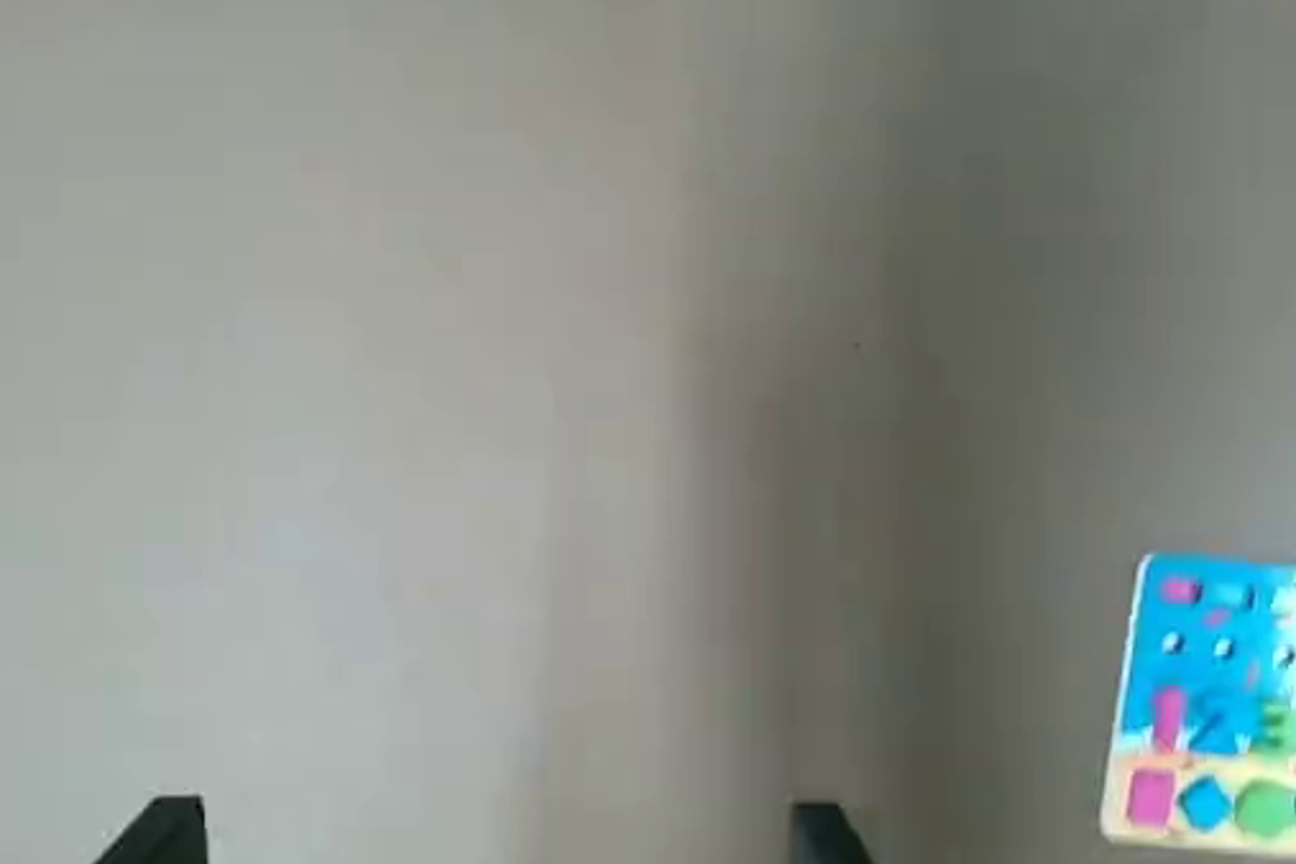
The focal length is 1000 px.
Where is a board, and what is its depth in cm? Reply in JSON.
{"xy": [1235, 747], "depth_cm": 60.9}
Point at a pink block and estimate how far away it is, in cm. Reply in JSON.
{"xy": [1151, 798], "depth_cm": 61.1}
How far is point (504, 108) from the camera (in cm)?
58.0
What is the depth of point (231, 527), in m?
0.600
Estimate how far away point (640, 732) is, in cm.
60.8
